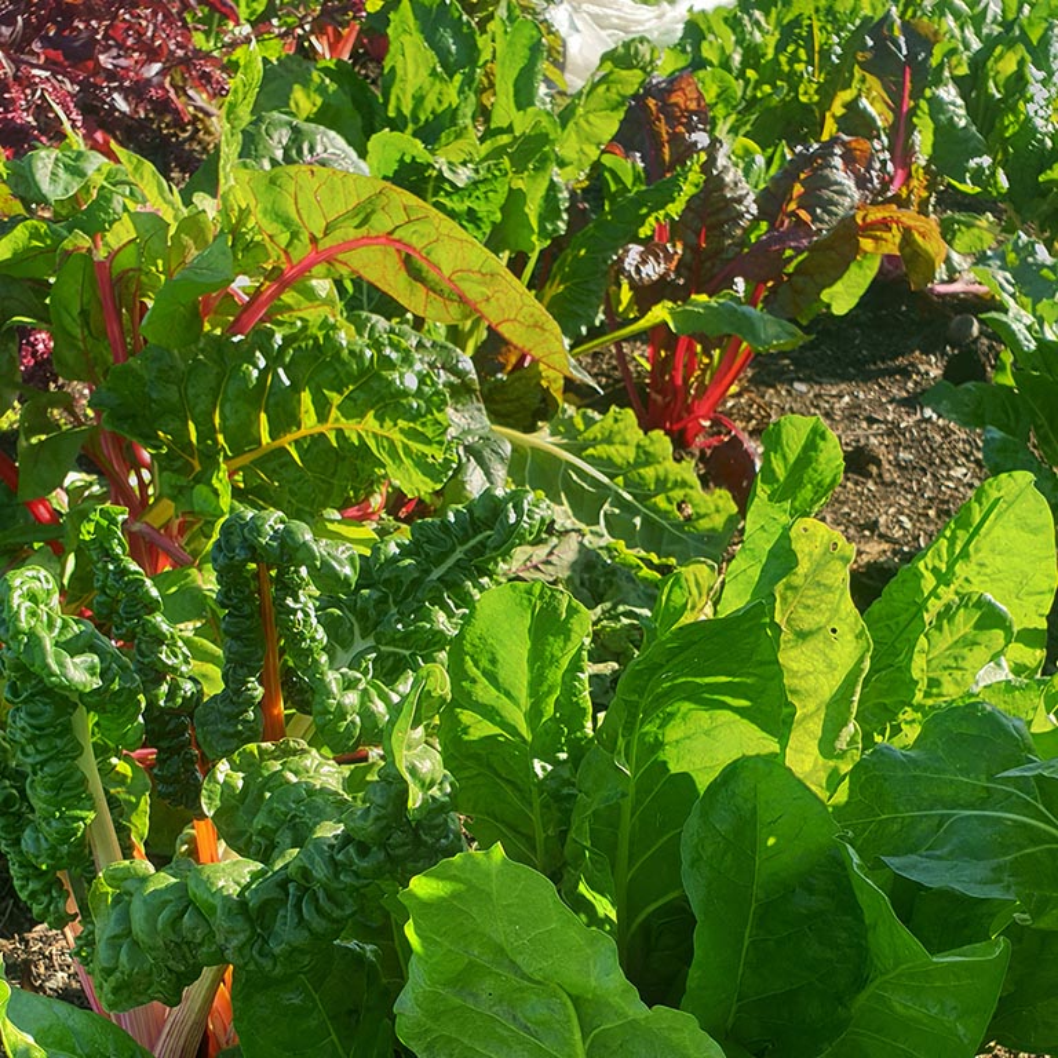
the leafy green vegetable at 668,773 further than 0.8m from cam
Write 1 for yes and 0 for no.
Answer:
1
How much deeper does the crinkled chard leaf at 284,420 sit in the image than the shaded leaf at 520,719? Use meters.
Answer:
0.45
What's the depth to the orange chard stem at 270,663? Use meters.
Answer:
1.40
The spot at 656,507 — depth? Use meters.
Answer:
2.20
